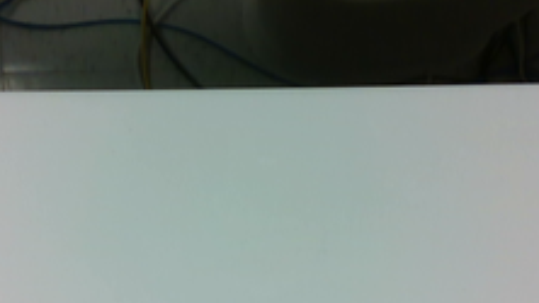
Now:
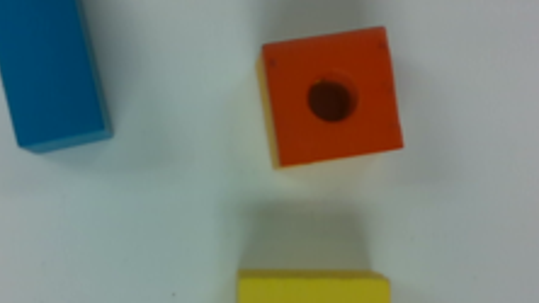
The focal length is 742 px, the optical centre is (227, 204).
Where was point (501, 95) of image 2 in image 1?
out of view
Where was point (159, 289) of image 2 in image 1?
out of view
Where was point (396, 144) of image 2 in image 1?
out of view
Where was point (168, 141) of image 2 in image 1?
out of view
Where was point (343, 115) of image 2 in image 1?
out of view
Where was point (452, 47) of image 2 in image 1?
out of view
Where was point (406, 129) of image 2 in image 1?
out of view
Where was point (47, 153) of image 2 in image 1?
out of view
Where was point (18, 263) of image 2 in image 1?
out of view
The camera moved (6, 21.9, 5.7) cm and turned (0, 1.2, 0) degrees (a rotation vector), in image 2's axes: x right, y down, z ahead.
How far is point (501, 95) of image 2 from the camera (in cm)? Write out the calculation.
Match in image 1: out of view, so can't triangulate
Depth ≈ 27.1 cm
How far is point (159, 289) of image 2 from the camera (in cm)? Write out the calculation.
Match in image 1: out of view, so can't triangulate
Depth ≈ 27.0 cm
